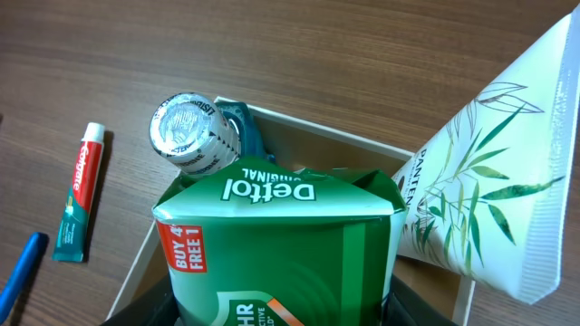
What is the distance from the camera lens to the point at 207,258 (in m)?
0.062

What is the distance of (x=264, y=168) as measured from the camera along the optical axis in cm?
7.6

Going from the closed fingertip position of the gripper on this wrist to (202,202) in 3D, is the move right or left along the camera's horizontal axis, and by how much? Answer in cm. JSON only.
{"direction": "left", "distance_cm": 1.8}

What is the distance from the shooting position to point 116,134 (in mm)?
332

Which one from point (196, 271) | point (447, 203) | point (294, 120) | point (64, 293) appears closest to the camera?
point (196, 271)

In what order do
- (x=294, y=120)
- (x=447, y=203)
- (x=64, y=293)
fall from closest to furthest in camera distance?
(x=447, y=203) < (x=294, y=120) < (x=64, y=293)

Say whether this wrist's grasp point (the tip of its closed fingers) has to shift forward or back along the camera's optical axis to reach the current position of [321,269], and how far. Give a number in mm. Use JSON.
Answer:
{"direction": "back", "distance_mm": 31}

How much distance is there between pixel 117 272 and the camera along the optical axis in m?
0.283

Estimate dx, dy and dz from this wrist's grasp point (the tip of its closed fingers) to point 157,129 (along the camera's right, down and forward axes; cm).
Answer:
(-5.4, -4.9, 2.7)

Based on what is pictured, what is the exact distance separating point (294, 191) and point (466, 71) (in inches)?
12.39

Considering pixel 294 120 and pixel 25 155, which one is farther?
pixel 25 155

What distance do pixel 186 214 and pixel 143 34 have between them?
0.394 meters

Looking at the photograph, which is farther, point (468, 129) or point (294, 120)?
point (294, 120)

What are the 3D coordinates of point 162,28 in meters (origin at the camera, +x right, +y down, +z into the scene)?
(-0.159, -0.171, 0.373)

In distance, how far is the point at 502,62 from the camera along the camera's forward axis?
300 mm

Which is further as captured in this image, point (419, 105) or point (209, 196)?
point (419, 105)

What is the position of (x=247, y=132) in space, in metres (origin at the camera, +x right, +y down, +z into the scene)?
(-0.022, -0.017, 0.166)

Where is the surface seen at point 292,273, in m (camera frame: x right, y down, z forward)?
(0.001, 0.024, 0.064)

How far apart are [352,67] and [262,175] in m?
0.280

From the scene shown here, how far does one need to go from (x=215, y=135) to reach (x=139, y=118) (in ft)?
0.852

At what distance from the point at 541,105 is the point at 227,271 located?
8.5cm

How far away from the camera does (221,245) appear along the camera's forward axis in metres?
0.061

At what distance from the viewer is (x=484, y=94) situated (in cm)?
9.9

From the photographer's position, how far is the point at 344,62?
324 mm

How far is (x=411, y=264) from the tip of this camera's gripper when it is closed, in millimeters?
195

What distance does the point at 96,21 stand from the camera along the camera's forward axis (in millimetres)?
393
